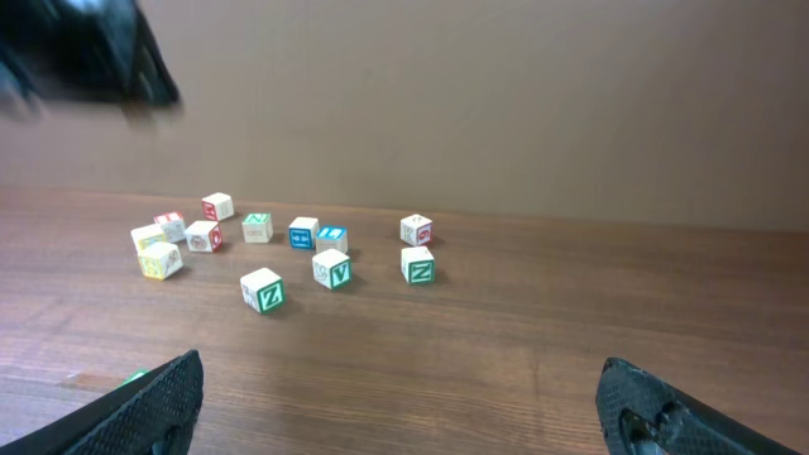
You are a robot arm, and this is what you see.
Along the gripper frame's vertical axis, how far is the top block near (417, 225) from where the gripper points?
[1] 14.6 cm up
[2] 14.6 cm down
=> [2]
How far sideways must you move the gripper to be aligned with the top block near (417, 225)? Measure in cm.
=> 1.9 cm right.
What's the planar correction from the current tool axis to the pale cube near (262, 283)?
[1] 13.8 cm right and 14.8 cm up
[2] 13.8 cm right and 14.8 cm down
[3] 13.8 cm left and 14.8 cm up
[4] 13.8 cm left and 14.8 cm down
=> [4]
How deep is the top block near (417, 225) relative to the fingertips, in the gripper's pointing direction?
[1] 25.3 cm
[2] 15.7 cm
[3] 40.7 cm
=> [3]
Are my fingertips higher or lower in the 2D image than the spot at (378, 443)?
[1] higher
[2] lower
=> [1]
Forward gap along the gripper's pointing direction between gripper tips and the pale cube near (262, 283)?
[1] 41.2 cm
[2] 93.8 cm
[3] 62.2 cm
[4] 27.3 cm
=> [4]
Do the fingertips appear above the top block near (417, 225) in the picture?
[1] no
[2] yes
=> [1]
